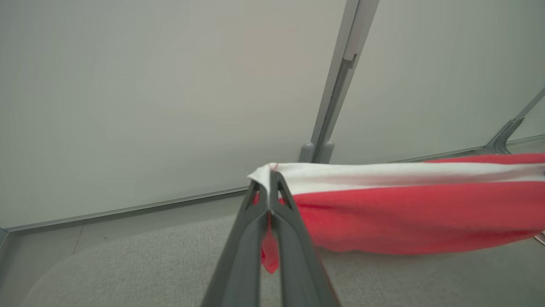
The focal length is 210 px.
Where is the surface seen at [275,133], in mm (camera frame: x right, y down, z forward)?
(8, -55, 594)

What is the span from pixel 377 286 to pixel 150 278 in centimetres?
28.4

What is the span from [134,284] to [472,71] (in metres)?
0.959

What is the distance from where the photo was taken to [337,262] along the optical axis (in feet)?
0.888

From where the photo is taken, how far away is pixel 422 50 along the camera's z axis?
0.526 metres

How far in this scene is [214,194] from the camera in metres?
0.711

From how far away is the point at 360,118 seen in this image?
63.8cm

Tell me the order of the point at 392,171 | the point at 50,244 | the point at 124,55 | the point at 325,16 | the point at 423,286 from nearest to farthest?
the point at 392,171 < the point at 423,286 < the point at 124,55 < the point at 325,16 < the point at 50,244

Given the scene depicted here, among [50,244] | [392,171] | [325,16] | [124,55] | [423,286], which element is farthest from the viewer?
[50,244]

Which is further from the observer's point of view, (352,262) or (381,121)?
(381,121)

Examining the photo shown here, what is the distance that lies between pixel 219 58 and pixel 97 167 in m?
0.416

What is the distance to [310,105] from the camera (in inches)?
21.94

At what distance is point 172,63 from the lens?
0.401 m

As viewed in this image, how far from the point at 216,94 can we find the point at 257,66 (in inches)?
4.28

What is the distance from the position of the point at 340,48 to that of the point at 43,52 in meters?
0.553

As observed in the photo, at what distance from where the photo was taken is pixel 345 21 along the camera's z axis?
434 millimetres

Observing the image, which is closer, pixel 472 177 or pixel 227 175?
pixel 472 177

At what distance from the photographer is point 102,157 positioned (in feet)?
1.640

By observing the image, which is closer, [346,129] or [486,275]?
[486,275]

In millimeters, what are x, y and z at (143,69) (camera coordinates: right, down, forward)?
(-242, -159, 394)

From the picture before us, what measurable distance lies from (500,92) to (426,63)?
451mm

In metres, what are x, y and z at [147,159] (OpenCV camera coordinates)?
(-0.325, 0.015, 0.539)

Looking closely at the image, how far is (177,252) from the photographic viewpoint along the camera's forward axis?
0.282 m
